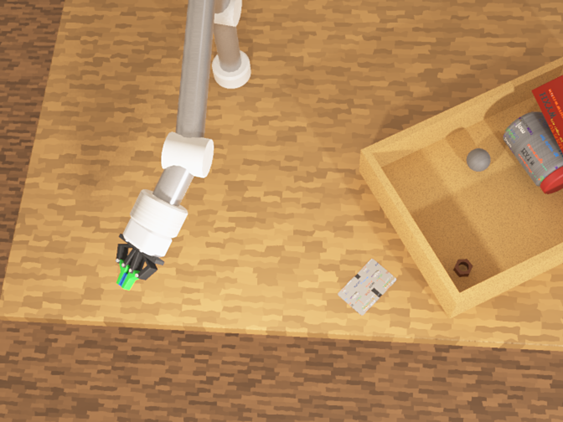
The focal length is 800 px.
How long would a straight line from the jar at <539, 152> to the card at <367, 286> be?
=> 0.4 meters
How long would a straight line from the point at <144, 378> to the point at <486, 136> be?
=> 1.2 meters
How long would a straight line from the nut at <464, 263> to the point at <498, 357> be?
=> 1.0 meters
